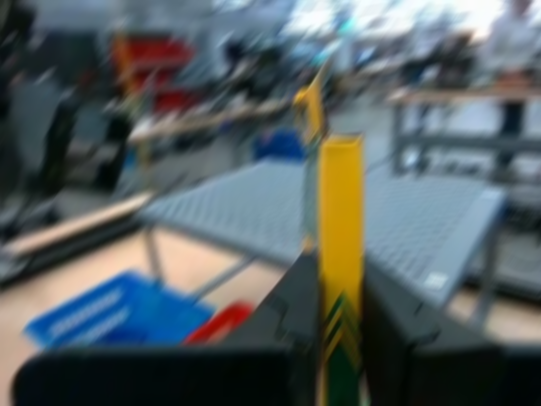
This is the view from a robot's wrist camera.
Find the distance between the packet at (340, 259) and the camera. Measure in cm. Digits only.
8.2
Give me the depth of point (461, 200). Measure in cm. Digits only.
33.4
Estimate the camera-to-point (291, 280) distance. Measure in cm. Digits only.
8.4
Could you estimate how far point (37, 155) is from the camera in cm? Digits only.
18.0
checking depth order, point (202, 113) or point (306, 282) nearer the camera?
point (306, 282)
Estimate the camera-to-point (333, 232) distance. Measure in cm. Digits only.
8.2
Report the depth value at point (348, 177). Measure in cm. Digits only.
8.2
